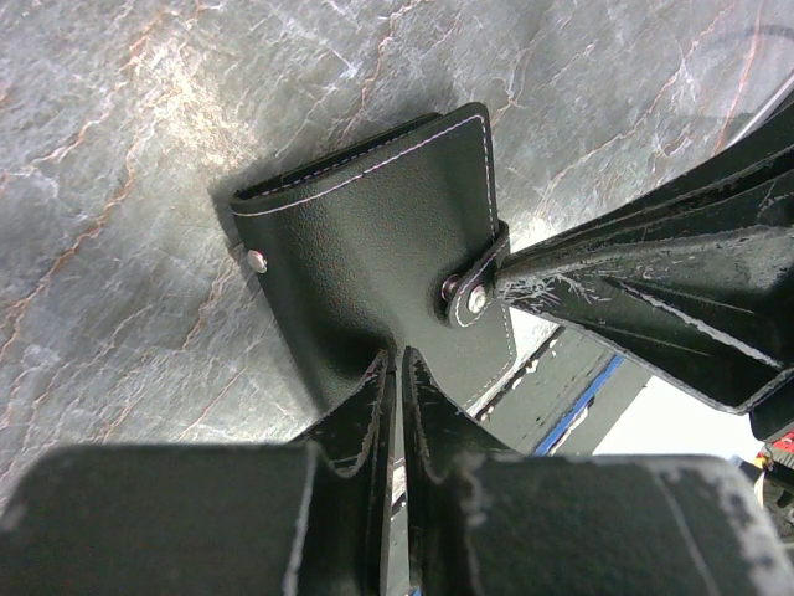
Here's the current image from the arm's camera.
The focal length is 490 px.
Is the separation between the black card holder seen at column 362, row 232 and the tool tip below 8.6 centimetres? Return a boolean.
True
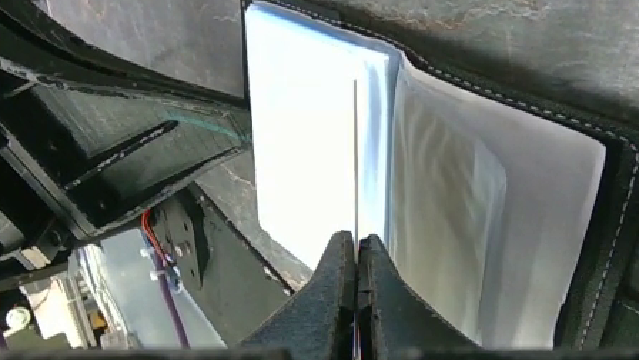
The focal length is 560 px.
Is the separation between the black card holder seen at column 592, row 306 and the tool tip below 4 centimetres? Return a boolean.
False
